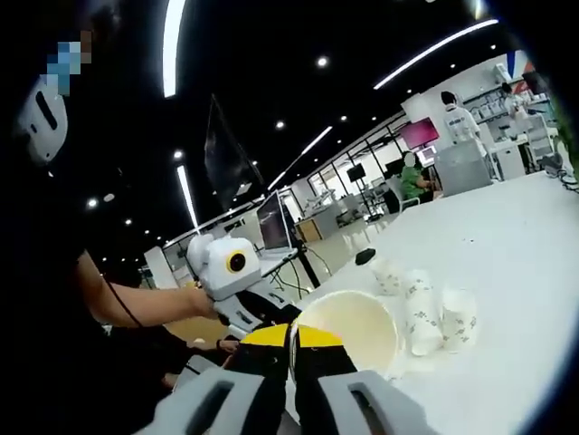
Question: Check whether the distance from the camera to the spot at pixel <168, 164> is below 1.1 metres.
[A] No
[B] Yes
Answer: [A] No

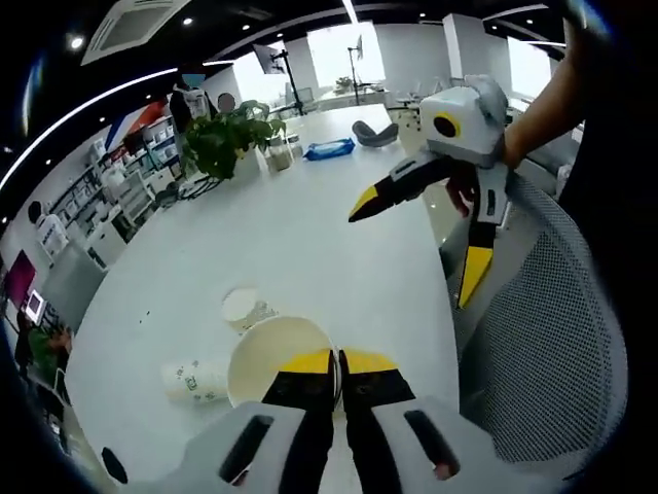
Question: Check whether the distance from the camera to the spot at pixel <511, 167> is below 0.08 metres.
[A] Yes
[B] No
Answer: [B] No

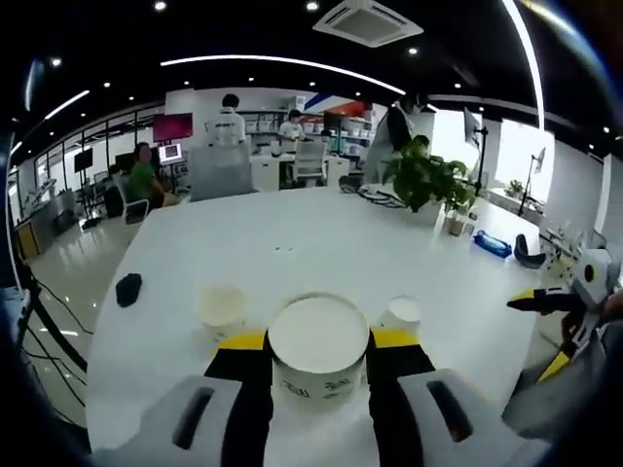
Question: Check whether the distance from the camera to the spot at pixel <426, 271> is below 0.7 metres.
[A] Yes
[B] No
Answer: [A] Yes

